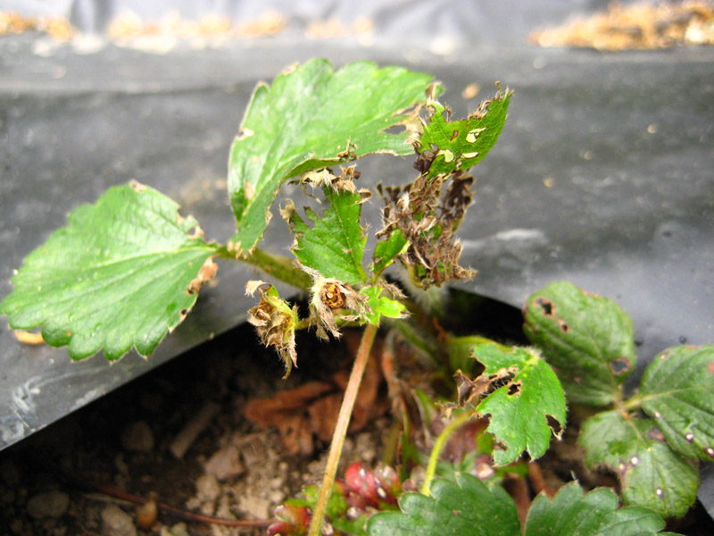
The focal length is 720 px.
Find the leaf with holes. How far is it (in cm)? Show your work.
Pixel: (315, 131)
Edges: (229, 188), (404, 69)
Size in the image = √((404 − 229)² + (188 − 69)²) = 212 px
True size ≈ 6.5 cm
Distance from the camera = focal length × true size ÷ size in the image = 720 × 6.5 ÷ 212 = 22.1 cm
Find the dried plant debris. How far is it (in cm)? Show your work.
Pixel: (319, 406)
Edges: (262, 427), (380, 381)
Size in the image = √((380 − 262)² + (427 − 381)²) = 127 px
True size ≈ 4.5 cm
Distance from the camera = focal length × true size ÷ size in the image = 720 × 4.5 ÷ 127 = 25.5 cm
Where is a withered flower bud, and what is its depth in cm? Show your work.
Pixel: (274, 322)
Edges: (256, 280), (292, 368)
Size in the image = √((292 − 256)² + (368 − 280)²) = 95 px
True size ≈ 2.3 cm
Distance from the camera = focal length × true size ÷ size in the image = 720 × 2.3 ÷ 95 = 17.4 cm
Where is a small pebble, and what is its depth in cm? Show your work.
Pixel: (48, 505)
Edges: (28, 508), (69, 500)
Size in the image = √((69 − 28)² + (508 − 500)²) = 42 px
True size ≈ 1.3 cm
Distance from the camera = focal length × true size ÷ size in the image = 720 × 1.3 ÷ 42 = 22.3 cm
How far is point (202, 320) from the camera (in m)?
0.23
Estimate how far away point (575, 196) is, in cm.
26.2
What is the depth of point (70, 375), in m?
0.22
